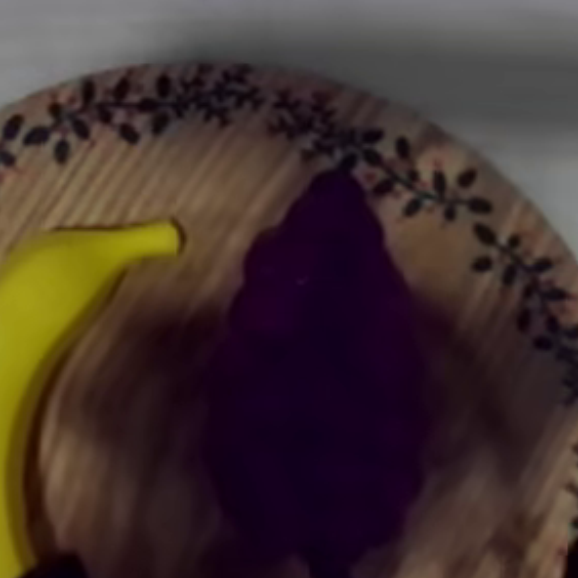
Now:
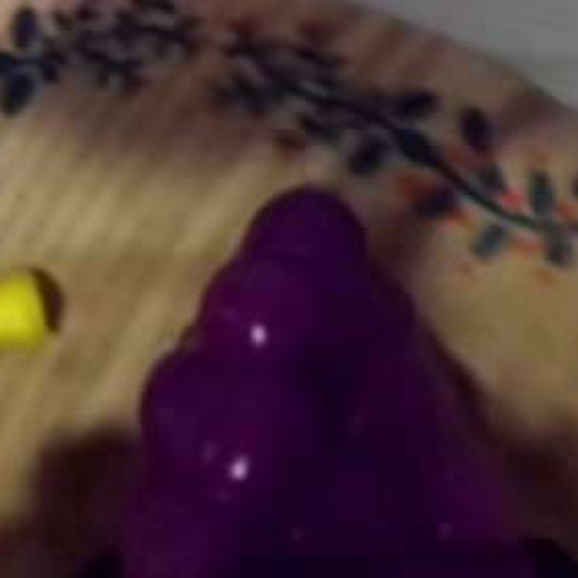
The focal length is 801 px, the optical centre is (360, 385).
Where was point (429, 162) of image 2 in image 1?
[380, 166]
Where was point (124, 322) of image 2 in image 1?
[218, 248]
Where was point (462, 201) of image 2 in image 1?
[397, 186]
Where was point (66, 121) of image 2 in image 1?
[189, 139]
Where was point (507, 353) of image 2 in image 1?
[423, 267]
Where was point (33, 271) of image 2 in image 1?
[171, 219]
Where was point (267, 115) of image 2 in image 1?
[296, 140]
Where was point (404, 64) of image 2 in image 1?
[366, 114]
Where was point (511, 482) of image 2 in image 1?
[427, 338]
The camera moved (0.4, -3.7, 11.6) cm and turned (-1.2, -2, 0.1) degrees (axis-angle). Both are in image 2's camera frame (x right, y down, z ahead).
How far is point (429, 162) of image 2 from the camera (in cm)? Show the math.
Match in image 1: (380, 166)
Lens distortion: too large to triangulate
Estimated depth: about 12.7 cm
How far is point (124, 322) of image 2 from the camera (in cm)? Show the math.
Match in image 1: (218, 248)
Lens distortion: too large to triangulate
Estimated depth: about 12.9 cm
